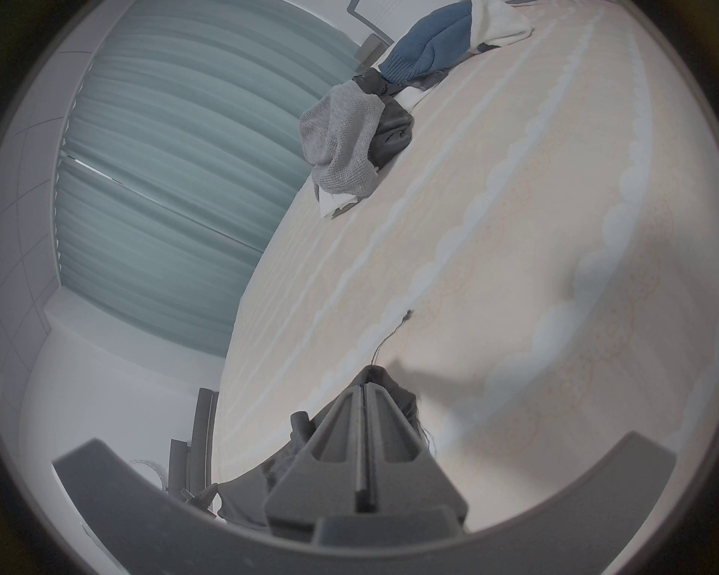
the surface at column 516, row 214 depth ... 8.4 centimeters
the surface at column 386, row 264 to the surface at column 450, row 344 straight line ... 8.4 centimeters
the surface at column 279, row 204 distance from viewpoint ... 128.2 centimeters
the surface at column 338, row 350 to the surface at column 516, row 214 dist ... 16.1 centimeters
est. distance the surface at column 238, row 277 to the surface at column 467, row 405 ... 183.1 centimeters
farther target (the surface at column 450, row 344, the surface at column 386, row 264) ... the surface at column 386, row 264
